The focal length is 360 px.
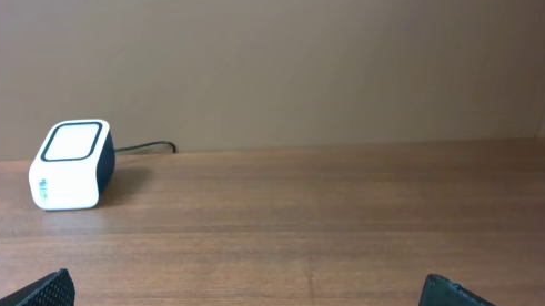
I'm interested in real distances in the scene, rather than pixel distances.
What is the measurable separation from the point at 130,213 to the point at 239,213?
143 millimetres

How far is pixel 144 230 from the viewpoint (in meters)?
0.423

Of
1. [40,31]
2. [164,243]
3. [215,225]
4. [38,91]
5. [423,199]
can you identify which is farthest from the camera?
[38,91]

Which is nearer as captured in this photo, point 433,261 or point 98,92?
point 433,261

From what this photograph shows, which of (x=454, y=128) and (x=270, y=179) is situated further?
(x=454, y=128)

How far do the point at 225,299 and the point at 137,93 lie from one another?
15.38 inches

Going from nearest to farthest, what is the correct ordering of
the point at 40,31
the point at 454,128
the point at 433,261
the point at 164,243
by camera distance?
the point at 433,261 < the point at 164,243 < the point at 40,31 < the point at 454,128

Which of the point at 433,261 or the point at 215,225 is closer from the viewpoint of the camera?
the point at 433,261

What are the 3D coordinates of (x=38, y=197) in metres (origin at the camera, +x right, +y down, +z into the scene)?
(-0.308, 0.059, 0.450)

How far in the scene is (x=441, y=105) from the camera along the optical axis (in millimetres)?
626

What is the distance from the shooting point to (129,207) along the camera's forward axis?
467 millimetres

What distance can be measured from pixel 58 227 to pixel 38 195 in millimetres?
60

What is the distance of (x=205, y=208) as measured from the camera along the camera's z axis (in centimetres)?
46.3

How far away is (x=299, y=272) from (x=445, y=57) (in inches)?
17.09

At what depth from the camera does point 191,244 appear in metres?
0.398

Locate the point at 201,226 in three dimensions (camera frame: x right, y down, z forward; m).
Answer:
(-0.086, 0.089, 0.427)

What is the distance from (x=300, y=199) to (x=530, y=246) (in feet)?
0.831

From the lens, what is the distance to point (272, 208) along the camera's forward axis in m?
0.462

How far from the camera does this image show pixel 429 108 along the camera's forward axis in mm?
626

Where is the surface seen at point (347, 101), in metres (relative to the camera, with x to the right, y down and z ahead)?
(0.125, -0.086, 0.612)

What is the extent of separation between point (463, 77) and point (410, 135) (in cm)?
12.3

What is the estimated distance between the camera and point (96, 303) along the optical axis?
0.319m

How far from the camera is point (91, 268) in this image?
1.181 ft
